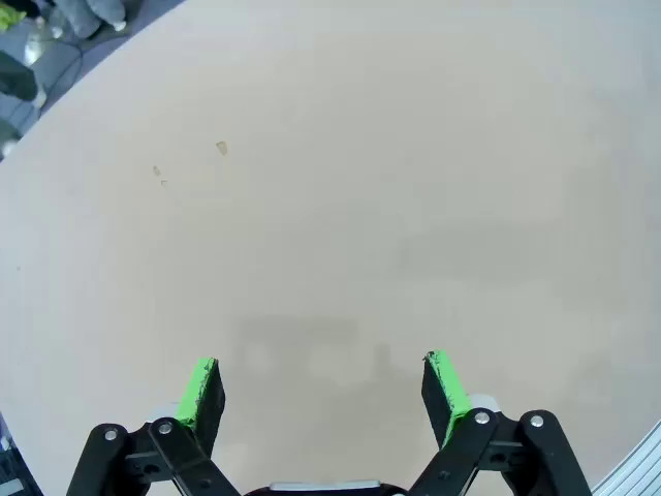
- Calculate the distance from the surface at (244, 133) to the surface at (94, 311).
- 0.194 meters
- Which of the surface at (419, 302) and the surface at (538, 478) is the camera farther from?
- The surface at (419, 302)
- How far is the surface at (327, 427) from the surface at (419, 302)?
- 0.107 meters
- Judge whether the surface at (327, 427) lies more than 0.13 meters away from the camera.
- Yes
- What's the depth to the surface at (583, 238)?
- 0.245 meters
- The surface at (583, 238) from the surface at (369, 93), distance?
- 0.202 meters
